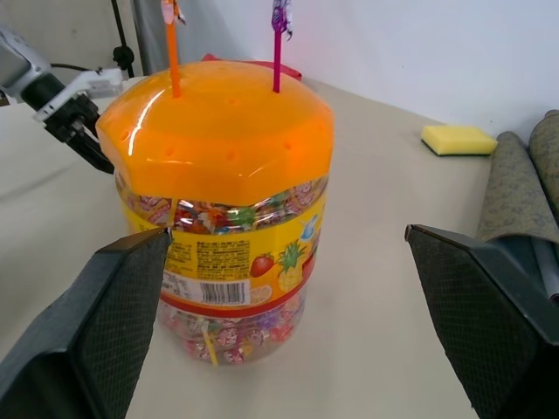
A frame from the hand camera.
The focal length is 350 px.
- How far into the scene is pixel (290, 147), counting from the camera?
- 15.0 centimeters
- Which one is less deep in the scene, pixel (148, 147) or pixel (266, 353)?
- Pixel (148, 147)
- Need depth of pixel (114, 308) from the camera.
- 6.5 centimeters
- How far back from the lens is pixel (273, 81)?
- 17.4 centimeters
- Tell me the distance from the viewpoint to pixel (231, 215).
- 15.8 centimeters
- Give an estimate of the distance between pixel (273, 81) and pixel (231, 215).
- 7.2 centimeters
